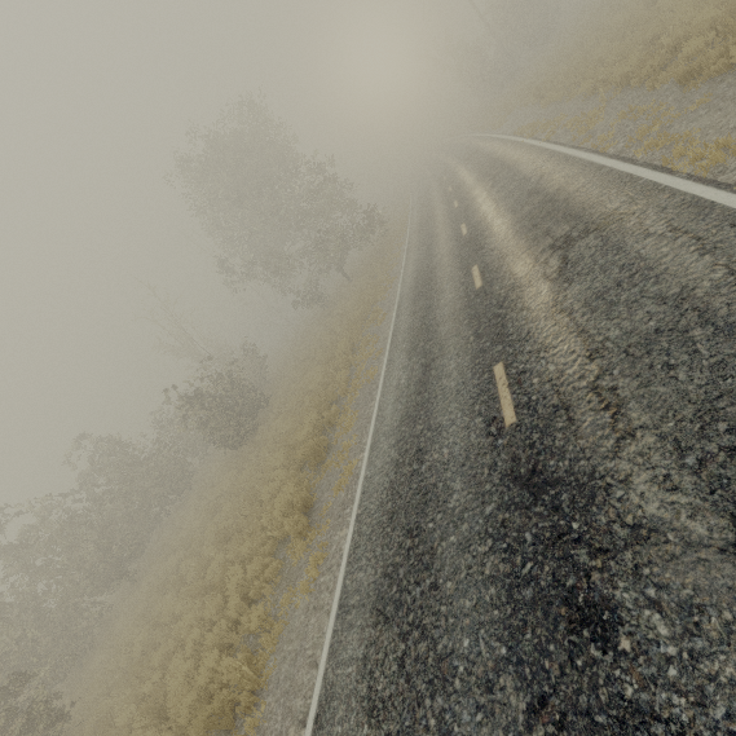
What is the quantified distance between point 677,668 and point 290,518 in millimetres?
7812

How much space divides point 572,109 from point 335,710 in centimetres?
1817

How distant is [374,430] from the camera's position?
31.3ft

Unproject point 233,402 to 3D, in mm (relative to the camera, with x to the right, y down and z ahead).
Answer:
(-7368, 1873, 22838)

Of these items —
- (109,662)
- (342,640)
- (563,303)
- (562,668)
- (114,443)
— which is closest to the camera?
(562,668)

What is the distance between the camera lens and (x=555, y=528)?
4035mm

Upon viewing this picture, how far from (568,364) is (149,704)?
10620mm

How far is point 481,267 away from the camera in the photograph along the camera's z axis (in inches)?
412

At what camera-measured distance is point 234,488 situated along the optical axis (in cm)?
1688

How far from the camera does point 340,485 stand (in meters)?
9.33

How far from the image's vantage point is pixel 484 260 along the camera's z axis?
419 inches

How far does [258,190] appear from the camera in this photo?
81.7 ft

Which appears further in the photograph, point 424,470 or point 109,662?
point 109,662

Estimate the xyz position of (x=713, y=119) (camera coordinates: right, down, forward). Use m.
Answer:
(5.94, -4.28, 6.90)

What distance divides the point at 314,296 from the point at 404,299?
19.0 metres

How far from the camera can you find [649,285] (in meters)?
5.21

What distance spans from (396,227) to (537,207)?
25784mm

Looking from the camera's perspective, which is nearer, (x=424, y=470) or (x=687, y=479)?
(x=687, y=479)

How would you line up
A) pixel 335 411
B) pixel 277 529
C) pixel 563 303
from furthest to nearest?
pixel 335 411, pixel 277 529, pixel 563 303

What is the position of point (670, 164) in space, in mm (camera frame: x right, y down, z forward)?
(5236, -3523, 6976)

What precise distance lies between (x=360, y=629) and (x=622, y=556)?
3.56 metres

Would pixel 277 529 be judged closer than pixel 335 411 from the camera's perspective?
Yes

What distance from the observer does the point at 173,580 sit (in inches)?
560
